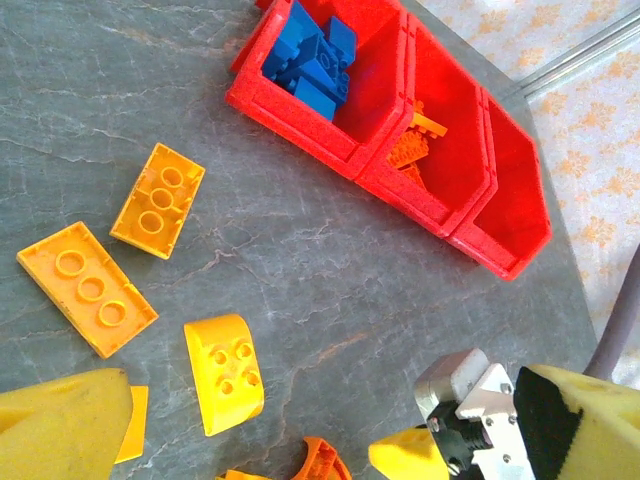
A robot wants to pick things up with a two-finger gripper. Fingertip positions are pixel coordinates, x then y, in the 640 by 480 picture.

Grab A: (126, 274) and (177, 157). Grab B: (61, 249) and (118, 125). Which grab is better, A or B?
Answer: A

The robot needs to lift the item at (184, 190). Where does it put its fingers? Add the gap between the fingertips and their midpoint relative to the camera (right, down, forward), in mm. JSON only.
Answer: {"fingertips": [[106, 187], [194, 230]], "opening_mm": 54, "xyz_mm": [-96, -18, 233]}

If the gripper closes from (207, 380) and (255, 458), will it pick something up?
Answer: No

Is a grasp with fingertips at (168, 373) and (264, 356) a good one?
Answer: Yes

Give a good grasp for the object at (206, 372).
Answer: [[177, 385], [260, 358]]

